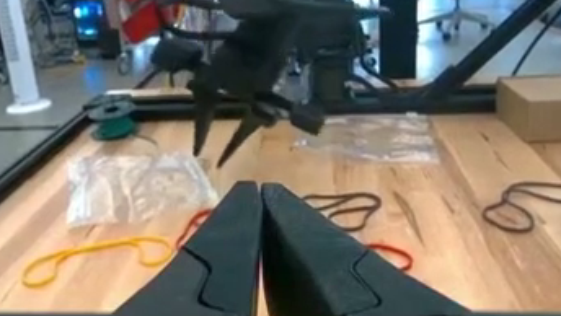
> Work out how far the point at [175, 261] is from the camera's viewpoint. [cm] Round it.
I'd say 7cm.
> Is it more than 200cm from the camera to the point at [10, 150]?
Yep
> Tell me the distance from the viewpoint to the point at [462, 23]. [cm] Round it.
Roughly 438cm.
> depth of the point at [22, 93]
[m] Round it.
The point at [22, 93] sits about 3.40m away.
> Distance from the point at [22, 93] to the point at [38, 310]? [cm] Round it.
About 343cm, straight-line.
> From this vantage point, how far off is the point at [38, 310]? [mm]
Somewhere near 405mm.
